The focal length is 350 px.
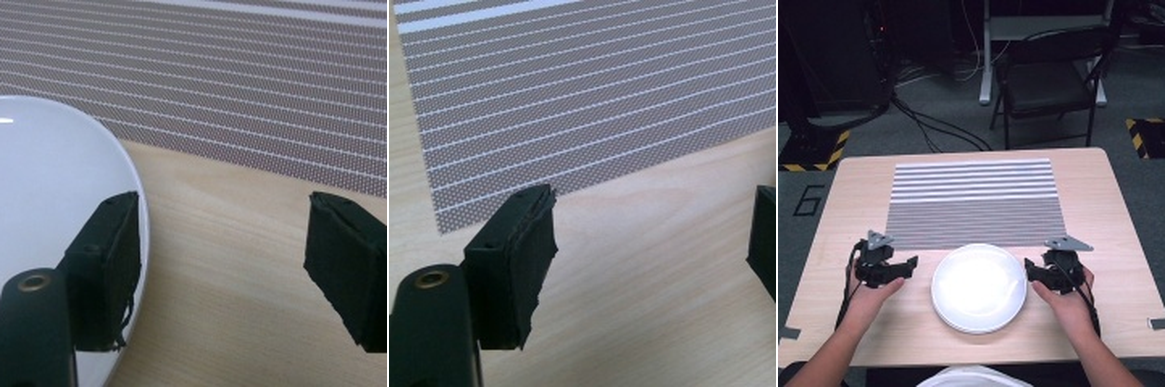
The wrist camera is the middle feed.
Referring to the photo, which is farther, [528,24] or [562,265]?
[528,24]

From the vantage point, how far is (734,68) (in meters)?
0.219

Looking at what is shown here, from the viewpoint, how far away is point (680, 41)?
23.3 cm

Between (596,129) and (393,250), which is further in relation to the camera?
(596,129)

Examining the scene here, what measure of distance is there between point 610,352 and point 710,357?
41mm

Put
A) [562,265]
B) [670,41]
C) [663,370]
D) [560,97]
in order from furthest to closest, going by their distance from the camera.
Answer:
1. [670,41]
2. [560,97]
3. [562,265]
4. [663,370]

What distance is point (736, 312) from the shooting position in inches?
5.72

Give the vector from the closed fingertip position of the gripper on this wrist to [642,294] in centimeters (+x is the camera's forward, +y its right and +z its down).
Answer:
(4.0, 0.3, 3.7)

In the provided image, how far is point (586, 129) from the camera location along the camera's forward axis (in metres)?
0.197

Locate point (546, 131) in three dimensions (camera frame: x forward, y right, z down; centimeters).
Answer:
(19.7, -1.9, -3.4)

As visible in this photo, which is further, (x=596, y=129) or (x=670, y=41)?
(x=670, y=41)

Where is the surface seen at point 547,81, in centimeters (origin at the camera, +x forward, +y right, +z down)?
(21.6, -2.0, -6.8)

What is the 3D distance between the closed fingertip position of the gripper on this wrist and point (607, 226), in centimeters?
5.8

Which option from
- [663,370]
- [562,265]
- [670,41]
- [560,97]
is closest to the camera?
[663,370]

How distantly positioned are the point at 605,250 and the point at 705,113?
0.103m

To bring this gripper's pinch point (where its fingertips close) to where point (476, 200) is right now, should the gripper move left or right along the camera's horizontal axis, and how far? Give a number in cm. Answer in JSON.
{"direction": "left", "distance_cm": 7.4}

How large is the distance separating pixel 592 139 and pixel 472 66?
0.306 feet

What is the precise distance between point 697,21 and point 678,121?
0.098m

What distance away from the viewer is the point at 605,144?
0.192 meters

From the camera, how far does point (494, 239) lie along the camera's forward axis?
0.248 feet

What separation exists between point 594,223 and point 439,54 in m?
0.153

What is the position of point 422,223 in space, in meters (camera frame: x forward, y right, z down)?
(0.173, -0.074, 0.014)

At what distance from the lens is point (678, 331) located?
143 millimetres

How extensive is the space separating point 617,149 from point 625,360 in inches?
4.10

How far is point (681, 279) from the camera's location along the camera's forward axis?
0.153 m

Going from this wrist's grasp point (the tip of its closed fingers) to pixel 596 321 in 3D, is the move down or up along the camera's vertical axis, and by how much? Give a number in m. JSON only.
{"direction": "down", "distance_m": 0.046}

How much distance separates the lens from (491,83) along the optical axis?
217 mm
